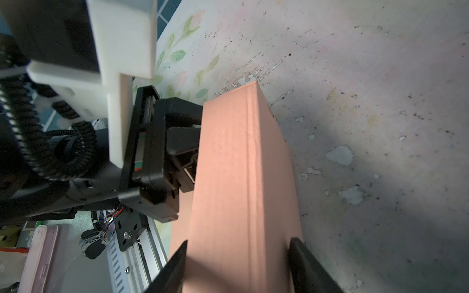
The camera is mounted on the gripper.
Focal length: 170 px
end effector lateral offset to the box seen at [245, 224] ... Right 0.4 centimeters.
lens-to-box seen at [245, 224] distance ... 7.4 centimeters.
